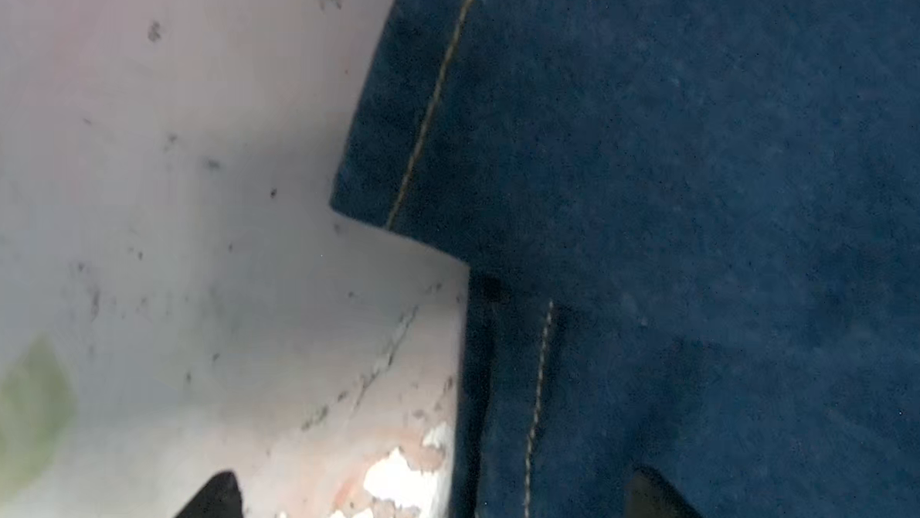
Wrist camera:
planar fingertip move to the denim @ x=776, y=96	right by 7.7 cm, then up by 5.4 cm
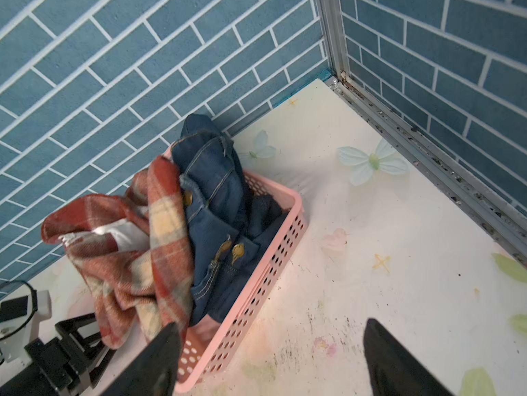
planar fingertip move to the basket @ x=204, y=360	left by 7.4 cm, then down by 19.8 cm
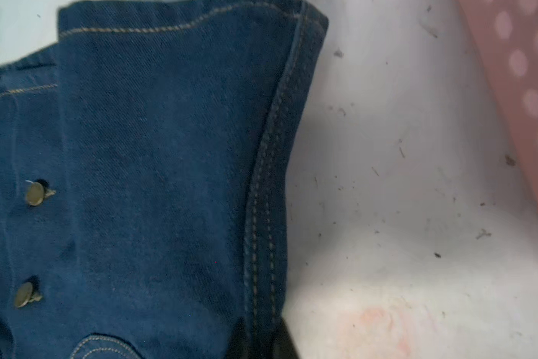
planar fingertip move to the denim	left by 4.7 cm, then up by 6.1 cm
